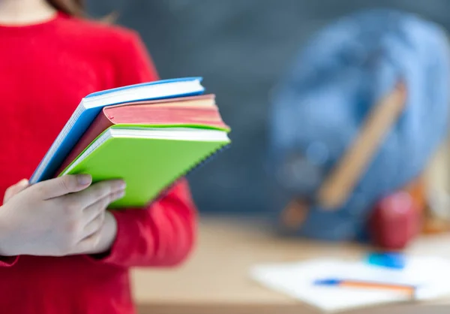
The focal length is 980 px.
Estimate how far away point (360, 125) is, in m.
1.77
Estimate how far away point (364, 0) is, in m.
2.08
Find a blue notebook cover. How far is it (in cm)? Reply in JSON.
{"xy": [87, 121], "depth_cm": 98.0}
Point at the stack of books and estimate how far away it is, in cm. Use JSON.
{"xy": [138, 137], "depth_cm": 97.6}
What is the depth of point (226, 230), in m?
1.97
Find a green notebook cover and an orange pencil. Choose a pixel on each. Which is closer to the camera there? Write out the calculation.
Green notebook cover: at (143, 164), depth ≈ 106.2 cm
Orange pencil: at (368, 285), depth ≈ 142.7 cm
Depths: 106.2 < 142.7
Answer: green notebook cover
